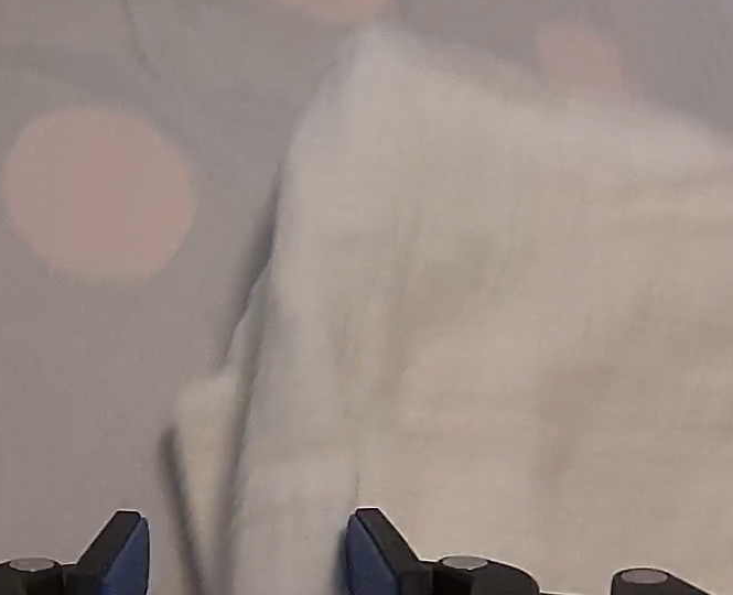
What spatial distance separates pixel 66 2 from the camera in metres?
0.32

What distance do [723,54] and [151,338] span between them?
41.3 cm

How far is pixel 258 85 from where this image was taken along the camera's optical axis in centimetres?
32.2

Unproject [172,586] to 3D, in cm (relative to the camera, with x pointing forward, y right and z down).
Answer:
(21.6, -5.3, 8.2)

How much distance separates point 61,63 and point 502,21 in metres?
0.22

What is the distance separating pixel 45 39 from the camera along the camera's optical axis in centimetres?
30.1

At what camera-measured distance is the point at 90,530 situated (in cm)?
21.6

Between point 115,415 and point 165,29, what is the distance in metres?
0.17

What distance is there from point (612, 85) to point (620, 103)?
0.040 ft

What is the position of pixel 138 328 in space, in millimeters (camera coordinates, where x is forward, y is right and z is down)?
(252, -72, 10)

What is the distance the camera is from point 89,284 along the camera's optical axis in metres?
0.25

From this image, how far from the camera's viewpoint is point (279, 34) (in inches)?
13.45

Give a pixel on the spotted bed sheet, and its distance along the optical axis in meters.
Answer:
[74,19], 0.311 meters

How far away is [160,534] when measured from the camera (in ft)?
0.73

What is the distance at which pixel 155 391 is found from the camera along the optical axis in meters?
0.24
